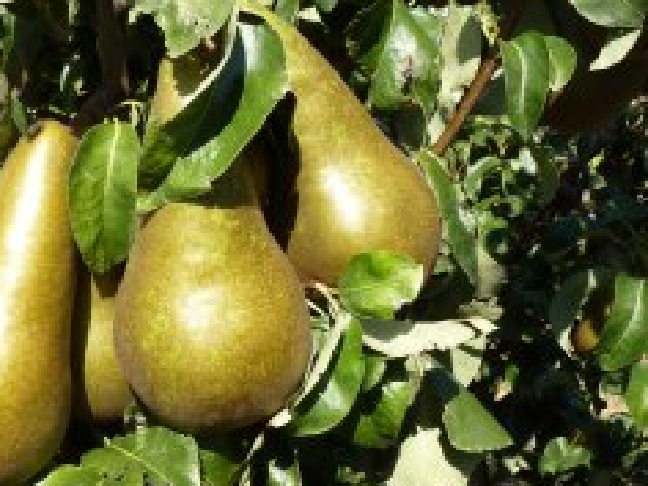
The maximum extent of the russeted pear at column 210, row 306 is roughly 4.7 in.
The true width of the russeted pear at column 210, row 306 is 2.4 in.
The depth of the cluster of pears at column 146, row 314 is 20.3 in.
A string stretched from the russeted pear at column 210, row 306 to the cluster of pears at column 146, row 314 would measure 0.8 in.
